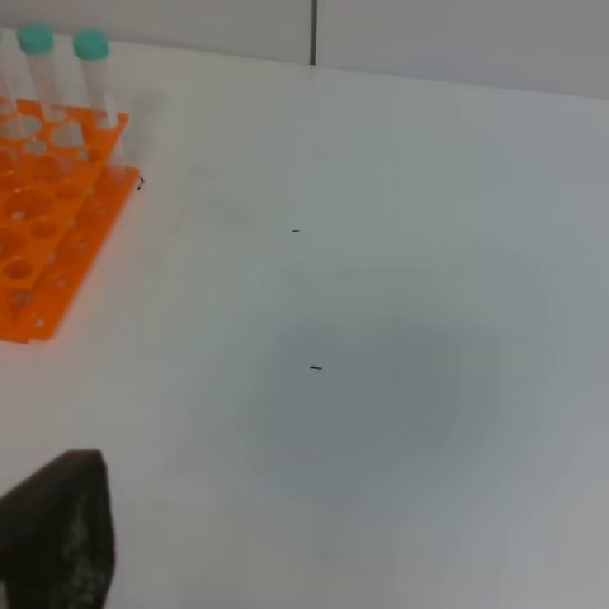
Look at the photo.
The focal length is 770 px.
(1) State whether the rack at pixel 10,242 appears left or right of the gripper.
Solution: Left
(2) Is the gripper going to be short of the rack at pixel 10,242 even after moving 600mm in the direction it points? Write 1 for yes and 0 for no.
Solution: 0
